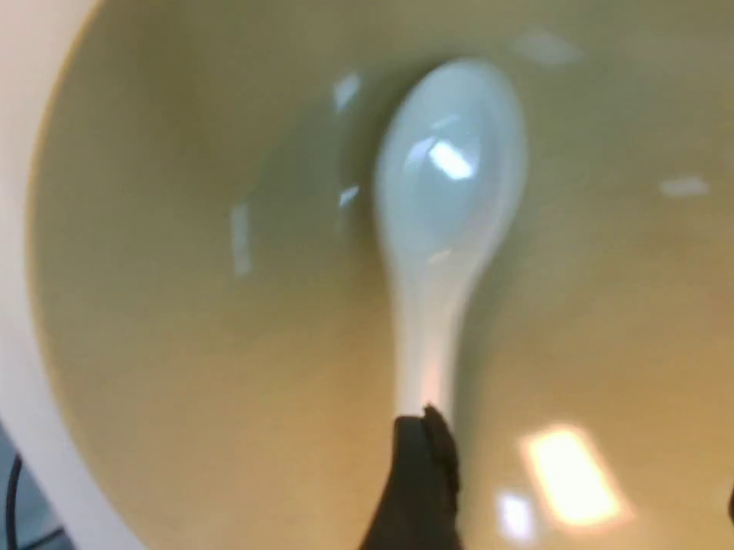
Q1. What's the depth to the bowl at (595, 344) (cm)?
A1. 23.2 cm

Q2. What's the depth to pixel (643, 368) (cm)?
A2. 23.2 cm

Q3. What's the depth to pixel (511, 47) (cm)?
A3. 20.0 cm

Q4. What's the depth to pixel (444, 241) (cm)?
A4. 21.8 cm

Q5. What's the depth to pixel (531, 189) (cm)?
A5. 21.9 cm

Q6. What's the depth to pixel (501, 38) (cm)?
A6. 19.9 cm

